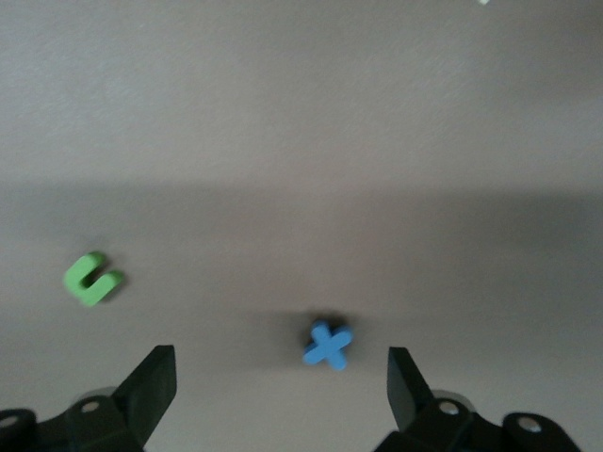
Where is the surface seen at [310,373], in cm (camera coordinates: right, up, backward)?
(0.3, -8.4, -21.3)

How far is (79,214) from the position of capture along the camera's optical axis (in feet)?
0.63

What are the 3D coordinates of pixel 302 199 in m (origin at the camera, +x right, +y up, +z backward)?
(-0.001, 0.016, -0.190)

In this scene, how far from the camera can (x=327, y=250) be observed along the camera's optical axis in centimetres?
19.6

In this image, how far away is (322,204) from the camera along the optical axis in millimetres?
190

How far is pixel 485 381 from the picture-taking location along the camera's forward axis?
21.3cm

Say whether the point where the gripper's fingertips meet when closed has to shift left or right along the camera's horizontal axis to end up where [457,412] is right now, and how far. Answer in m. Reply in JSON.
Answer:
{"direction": "right", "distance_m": 0.053}

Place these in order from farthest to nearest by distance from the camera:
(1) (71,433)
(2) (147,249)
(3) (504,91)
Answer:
1. (2) (147,249)
2. (3) (504,91)
3. (1) (71,433)

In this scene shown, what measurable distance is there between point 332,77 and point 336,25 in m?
0.02

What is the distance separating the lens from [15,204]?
0.19 meters

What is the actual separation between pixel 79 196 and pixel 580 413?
312mm

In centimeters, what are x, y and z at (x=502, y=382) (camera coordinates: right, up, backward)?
(11.7, -9.0, -21.3)

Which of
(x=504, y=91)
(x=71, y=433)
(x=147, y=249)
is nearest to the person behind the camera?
(x=71, y=433)

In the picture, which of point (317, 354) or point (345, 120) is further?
point (317, 354)

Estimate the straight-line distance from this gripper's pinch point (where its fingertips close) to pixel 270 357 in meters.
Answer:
0.05

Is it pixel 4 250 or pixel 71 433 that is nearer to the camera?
pixel 71 433

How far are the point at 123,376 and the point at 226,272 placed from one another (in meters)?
0.09

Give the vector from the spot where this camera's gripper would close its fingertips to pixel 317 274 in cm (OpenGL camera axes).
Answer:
(1.7, 3.8, -3.5)

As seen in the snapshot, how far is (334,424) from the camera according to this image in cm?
22.1

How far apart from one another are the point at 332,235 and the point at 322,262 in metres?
0.01

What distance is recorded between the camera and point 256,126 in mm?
182

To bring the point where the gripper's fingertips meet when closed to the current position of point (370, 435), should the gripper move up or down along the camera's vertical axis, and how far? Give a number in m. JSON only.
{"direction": "down", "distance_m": 0.064}

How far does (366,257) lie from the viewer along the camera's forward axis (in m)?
0.20

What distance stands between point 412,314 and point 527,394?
0.09 meters

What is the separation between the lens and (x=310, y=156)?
0.606ft

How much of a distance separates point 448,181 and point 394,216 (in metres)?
0.03
